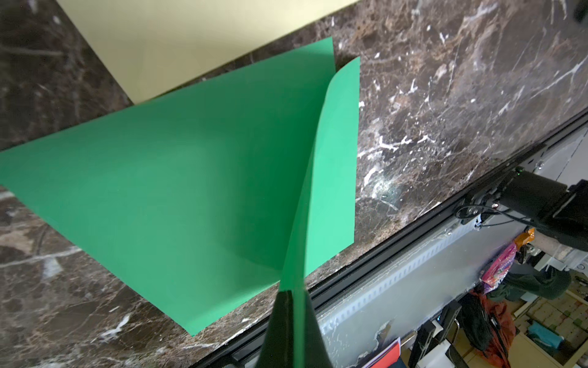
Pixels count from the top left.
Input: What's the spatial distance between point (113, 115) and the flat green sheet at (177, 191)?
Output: It's about 0.050 meters.
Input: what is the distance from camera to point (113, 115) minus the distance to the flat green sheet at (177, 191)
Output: Approximately -0.030 meters.
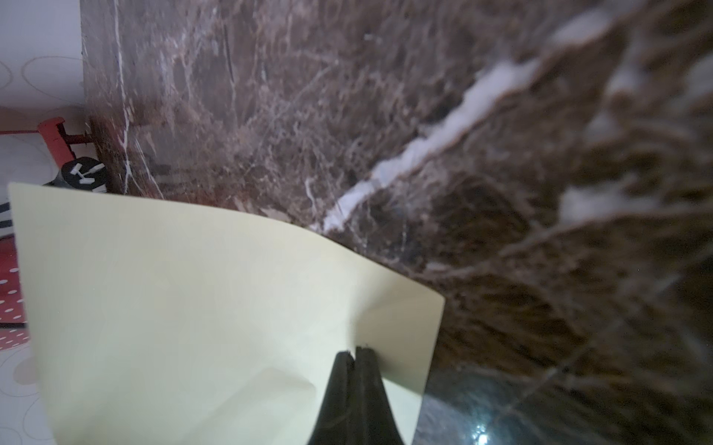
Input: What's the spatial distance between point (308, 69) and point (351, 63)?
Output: It's about 0.016 meters.
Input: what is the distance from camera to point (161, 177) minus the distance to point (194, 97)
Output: Approximately 0.065 meters.
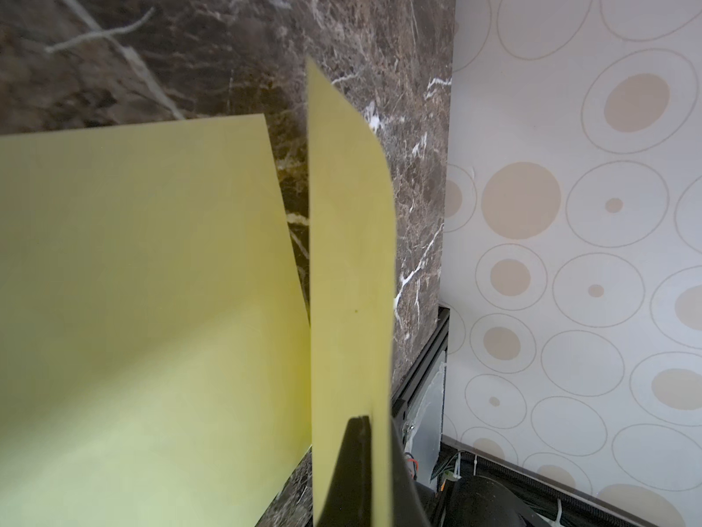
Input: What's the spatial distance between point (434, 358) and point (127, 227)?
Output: It's about 0.450 meters.
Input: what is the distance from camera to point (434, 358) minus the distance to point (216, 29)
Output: Approximately 0.351 meters.
